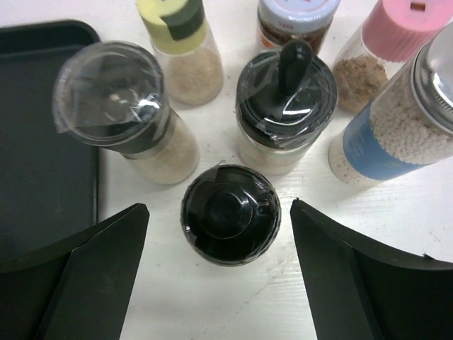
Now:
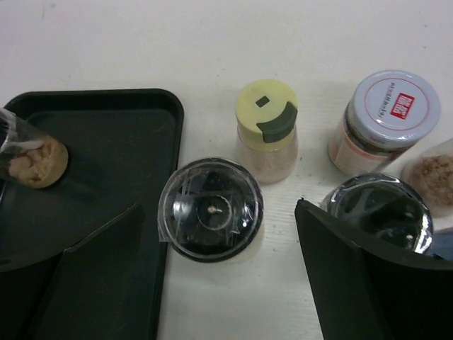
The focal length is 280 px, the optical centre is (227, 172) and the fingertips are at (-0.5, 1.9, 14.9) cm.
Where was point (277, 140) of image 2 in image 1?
[186, 37]
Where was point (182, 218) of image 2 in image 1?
[79, 104]
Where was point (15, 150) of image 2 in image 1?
out of view
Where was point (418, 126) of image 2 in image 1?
[321, 7]
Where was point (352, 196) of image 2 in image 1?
[260, 71]
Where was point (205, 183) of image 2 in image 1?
[101, 67]
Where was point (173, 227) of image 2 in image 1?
[70, 113]
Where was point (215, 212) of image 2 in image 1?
[118, 101]
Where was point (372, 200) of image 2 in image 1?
[277, 68]
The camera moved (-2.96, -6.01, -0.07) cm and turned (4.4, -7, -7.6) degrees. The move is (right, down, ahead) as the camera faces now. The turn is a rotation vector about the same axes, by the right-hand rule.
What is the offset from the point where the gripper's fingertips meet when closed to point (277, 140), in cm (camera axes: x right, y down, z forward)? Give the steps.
Match in image 1: (186, 37)
Lens distortion: small
Without the rotation = (186, 37) rotated by (-4.4, 7, 7.6) degrees = (237, 62)
Shift in y = 62 - 140 = -78 px
Pixels from centre = 62 - 172 = -110 px
Depth = (focal length * move down - pixels from centre * move ahead) / shift = (280 * (-6.01) - (-110) * (-0.07)) / (-78) = (-1682.8 - 7.7) / (-78) = -1690.5 / (-78) = 21.7 cm
Right of the camera = (x - centre x) * depth / focal length = (277 - 227) * 21.7 / 280 = 3.9 cm
Down from the camera = (y - centre y) * depth / focal length = (140 - 172) * 21.7 / 280 = -2.5 cm
Offset = (right, down, depth) - fingertips = (3.9, -2.5, 21.7) - (-0.5, 1.9, 14.9) = (4.4, -4.4, 6.8) cm
Would the fingertips close on that exact spot? no
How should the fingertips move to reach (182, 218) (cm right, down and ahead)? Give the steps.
Match in image 1: (79, 104)
Lens distortion: small
Without the rotation = (79, 104) rotated by (-4.4, 7, 7.6) degrees = (130, 114)
Shift in y = 114 - 218 = -104 px
Pixels from centre = 114 - 172 = -58 px
Depth = (focal length * move down - pixels from centre * move ahead) / shift = (280 * (-6.01) - (-58) * (-0.07)) / (-104) = (-1682.8 - 4.06) / (-104) = -1686.86 / (-104) = 16.2 cm
Right of the camera = (x - centre x) * depth / focal length = (182 - 227) * 16.2 / 280 = -2.6 cm
Down from the camera = (y - centre y) * depth / focal length = (218 - 172) * 16.2 / 280 = 2.7 cm
Offset = (right, down, depth) - fingertips = (-2.6, 2.7, 16.2) - (-0.5, 1.9, 14.9) = (-2.1, 0.8, 1.3) cm
Would the fingertips close on that exact spot? maybe
